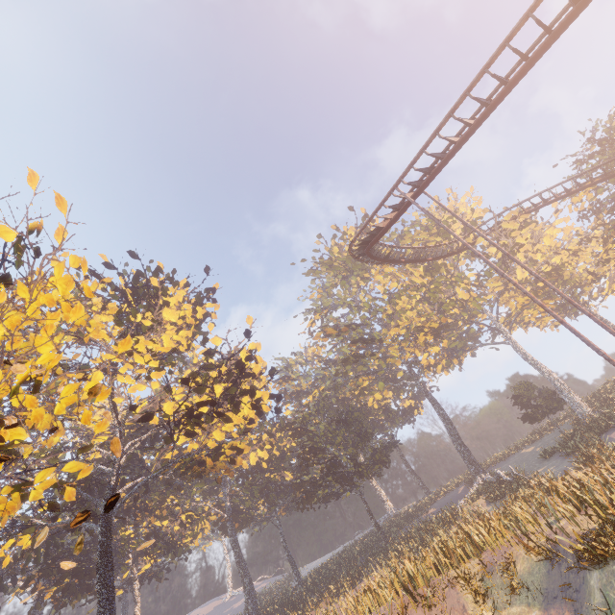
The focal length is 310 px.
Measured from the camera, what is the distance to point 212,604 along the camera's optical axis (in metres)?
72.4

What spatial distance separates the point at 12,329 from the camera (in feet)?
28.0

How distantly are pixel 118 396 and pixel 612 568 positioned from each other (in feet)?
72.8

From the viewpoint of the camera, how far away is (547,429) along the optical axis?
3875 centimetres

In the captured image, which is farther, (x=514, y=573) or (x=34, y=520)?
(x=34, y=520)

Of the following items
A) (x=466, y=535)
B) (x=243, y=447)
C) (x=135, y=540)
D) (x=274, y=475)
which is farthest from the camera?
(x=274, y=475)

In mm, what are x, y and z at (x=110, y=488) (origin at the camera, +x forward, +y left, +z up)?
(20141, 12871, -11864)

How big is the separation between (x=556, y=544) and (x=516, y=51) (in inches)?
714

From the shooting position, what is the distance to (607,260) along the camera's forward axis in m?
33.7

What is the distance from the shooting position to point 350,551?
4244 cm

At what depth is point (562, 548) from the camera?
10.4m

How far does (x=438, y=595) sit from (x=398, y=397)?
43.0 m

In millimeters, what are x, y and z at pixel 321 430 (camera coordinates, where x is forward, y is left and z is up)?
(39219, -1777, -15626)

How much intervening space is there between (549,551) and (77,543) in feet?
46.1

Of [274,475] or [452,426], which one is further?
[274,475]

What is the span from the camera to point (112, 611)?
16.3 metres

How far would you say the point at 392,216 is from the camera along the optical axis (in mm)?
19328

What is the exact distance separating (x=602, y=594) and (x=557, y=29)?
1796 cm

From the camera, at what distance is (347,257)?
46375mm

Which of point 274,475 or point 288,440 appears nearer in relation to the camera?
point 274,475

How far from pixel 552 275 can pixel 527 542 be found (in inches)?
1360

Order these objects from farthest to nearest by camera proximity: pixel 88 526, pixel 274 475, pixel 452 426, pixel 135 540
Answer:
1. pixel 274 475
2. pixel 452 426
3. pixel 135 540
4. pixel 88 526

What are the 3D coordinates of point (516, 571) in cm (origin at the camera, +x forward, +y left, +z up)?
(1150, -782, -986)
